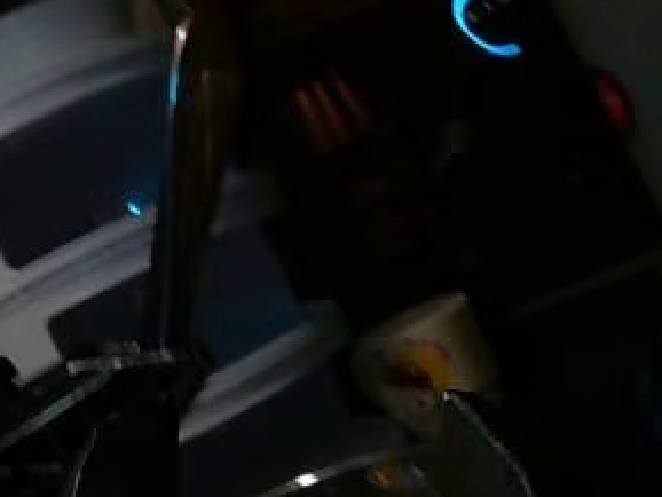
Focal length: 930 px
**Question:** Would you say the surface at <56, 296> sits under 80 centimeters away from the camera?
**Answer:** yes

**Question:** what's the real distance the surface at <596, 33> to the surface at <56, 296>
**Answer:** approx. 34.9 centimeters

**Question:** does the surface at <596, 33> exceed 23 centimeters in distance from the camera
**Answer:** yes

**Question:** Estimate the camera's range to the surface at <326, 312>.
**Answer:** approx. 61.0 centimeters

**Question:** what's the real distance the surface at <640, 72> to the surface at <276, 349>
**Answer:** approx. 25.9 centimeters

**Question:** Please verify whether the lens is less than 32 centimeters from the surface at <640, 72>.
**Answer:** no

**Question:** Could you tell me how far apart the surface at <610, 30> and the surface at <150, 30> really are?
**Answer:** approx. 27.7 centimeters

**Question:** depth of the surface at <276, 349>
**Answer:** approx. 56.7 centimeters

